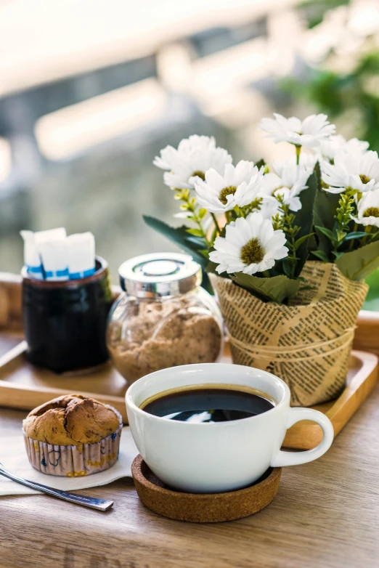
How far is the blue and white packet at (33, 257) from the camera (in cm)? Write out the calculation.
Edge pixels: (27, 230), (35, 278)
Actual span ≈ 3.7 cm
Apparent span = sqrt((35 - 27)^2 + (278 - 230)^2) = 49 px
Focal length ≈ 1340 px
Depth = focal length * actual span / apparent span = 1340 * 3.7 / 49 = 101.2 cm
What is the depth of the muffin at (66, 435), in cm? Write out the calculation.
Edge pixels: (23, 435), (121, 435)
Actual span ≈ 6.3 cm
Apparent span = 121 - 23 = 98 px
Depth = focal length * actual span / apparent span = 1340 * 6.3 / 98 = 86.1 cm
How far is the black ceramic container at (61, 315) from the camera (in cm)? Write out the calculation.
Edge pixels: (96, 257), (96, 366)
Actual span ≈ 8.2 cm
Apparent span = 366 - 257 = 109 px
Depth = focal length * actual span / apparent span = 1340 * 8.2 / 109 = 100.8 cm
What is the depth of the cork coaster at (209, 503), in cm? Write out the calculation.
Edge pixels: (132, 475), (278, 489)
Actual span ≈ 9.0 cm
Apparent span = sqrt((278 - 132)^2 + (489 - 475)^2) = 147 px
Depth = focal length * actual span / apparent span = 1340 * 9.0 / 147 = 82.0 cm
